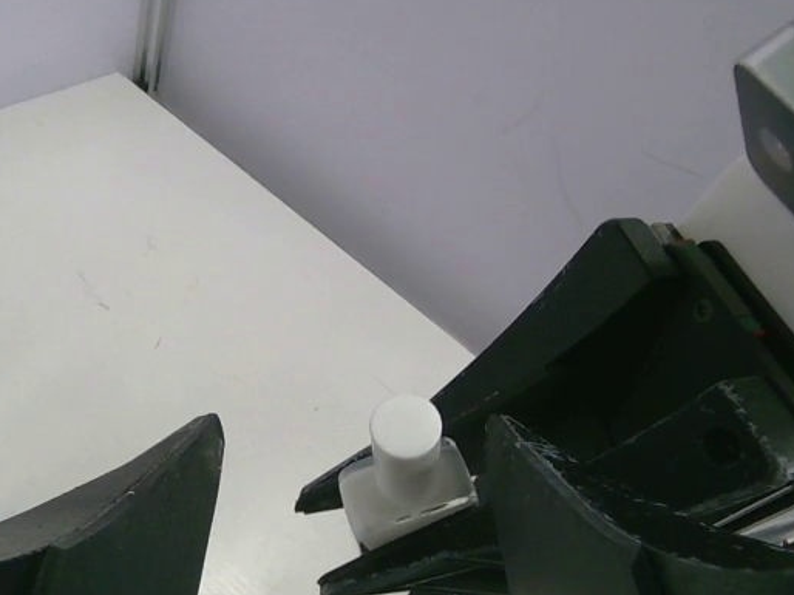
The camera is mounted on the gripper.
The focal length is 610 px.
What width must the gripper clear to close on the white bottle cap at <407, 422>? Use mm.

16 mm.

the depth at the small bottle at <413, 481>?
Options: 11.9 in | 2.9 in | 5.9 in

5.9 in

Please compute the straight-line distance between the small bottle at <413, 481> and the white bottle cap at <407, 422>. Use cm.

1.8 cm.

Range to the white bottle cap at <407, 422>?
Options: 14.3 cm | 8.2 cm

14.3 cm

